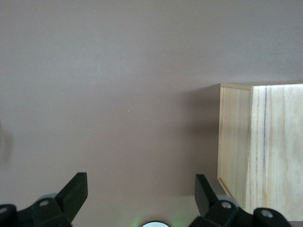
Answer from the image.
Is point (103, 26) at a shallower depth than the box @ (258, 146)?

no

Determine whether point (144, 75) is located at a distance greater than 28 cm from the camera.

yes

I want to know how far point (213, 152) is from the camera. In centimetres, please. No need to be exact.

65 cm

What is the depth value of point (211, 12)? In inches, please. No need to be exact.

22 in

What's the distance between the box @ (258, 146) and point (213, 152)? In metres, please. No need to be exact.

0.24 m

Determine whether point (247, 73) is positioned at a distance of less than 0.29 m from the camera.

no

